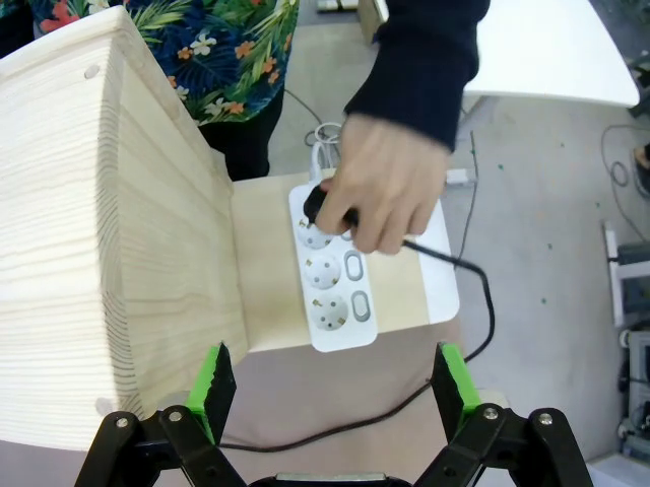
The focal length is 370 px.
What depth does the camera see the white power strip at [330, 274] at?
Answer:
~373 millimetres.
Is it the surface at [516, 217] or the surface at [39, 189] that's farther from the camera?
Answer:
The surface at [516, 217].
Is the surface at [49, 454] less than 160 millimetres from the camera? Answer yes or no.
Answer:
No.
Distance, the white power strip at [330, 274] to the surface at [291, 332]?
Answer:
~86 millimetres.
